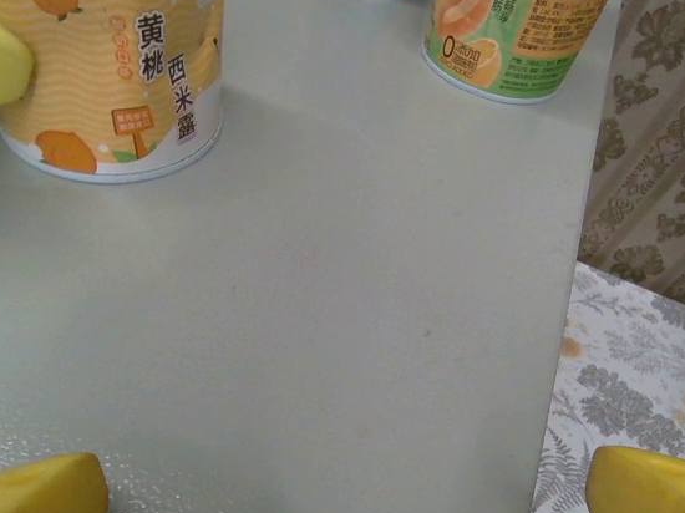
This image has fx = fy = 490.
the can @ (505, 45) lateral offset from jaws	7 centimetres to the right
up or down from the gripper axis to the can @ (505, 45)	up
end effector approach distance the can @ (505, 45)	16 centimetres
